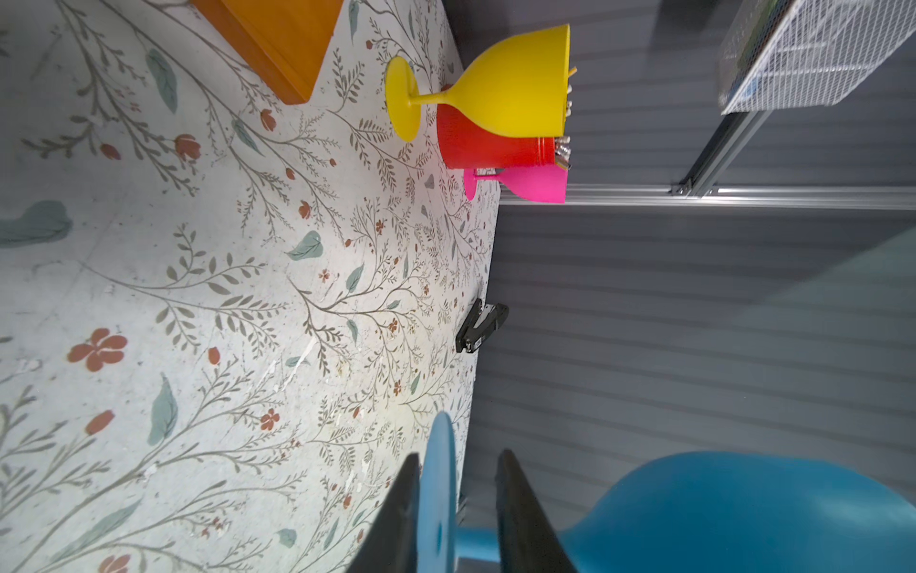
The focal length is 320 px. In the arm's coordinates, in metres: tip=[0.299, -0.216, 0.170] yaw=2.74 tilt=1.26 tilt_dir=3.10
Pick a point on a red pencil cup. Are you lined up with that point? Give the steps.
Red pencil cup: pixel (472, 148)
Where the gripper would land if lowered straight down: (121, 395)
Error right in the image ≈ 0.352 m
Error up in the image ≈ 0.182 m
Image right, in the arm's axes = (cos(yaw), sin(yaw)) = (cos(2.74), sin(2.74)) = (-0.920, 0.391)
Image up, in the arm's axes = (-sin(yaw), cos(yaw)) = (-0.391, -0.920)
Move = error right · image right + error up · image up = 0.352 · (-0.920, 0.391) + 0.182 · (-0.391, -0.920) = (-0.395, -0.030) m
Target = tip + move = (0.299, -0.216) + (-0.395, -0.030) = (-0.096, -0.246) m
Distance to move = √((-0.395)² + (-0.030)²) = 0.396 m
Lined up (within 0.02 m)? 0.396 ≥ 0.02, so no
